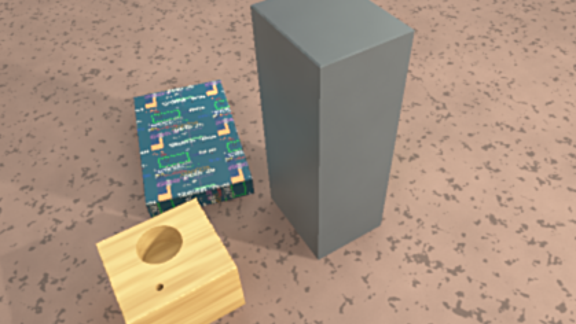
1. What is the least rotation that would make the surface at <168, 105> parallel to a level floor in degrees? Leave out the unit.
0
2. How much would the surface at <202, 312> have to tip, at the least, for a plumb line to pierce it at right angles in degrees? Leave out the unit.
90
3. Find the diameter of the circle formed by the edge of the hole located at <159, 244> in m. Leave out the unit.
0.028
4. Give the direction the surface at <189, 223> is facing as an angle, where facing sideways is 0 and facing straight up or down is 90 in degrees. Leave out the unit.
90
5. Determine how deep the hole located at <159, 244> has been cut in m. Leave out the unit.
0.018
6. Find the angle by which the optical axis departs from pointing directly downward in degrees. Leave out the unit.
43
